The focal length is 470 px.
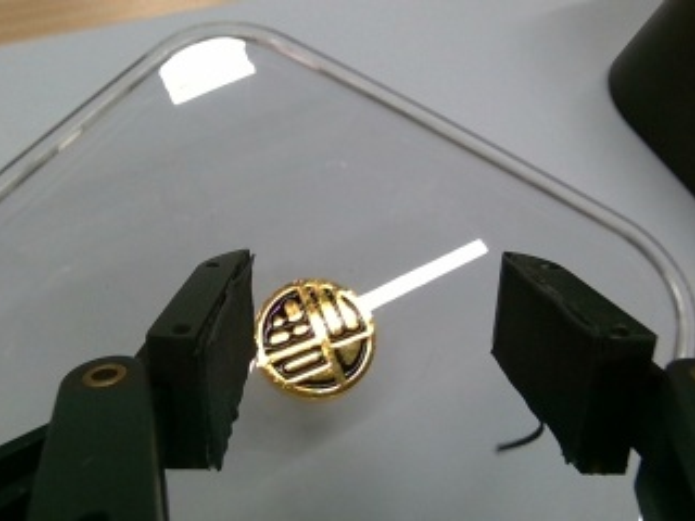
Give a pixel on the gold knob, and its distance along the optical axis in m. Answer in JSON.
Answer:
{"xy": [313, 337], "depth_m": 0.115}

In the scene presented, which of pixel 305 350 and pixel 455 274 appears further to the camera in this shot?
pixel 455 274

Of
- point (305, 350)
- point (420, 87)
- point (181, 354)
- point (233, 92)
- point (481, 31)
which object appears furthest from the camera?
point (481, 31)

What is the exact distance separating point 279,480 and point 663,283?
17.2 cm

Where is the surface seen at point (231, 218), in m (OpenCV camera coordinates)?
(-0.043, -0.016, 0.174)

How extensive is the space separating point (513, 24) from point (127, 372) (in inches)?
10.79

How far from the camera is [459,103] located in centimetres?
22.5

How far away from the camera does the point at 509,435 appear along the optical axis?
15.8cm

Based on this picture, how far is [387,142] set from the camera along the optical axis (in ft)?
0.673

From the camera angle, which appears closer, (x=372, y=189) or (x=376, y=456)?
(x=376, y=456)

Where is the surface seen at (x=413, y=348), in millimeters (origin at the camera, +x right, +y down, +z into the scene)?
(23, 31, 165)

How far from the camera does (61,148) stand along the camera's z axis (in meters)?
0.174

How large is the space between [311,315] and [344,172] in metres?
0.095

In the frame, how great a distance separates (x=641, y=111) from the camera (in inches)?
9.02

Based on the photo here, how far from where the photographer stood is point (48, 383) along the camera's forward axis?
13.8 cm

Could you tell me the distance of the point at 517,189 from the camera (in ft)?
0.679

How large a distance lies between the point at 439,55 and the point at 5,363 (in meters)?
0.226

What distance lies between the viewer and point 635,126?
23.4 centimetres
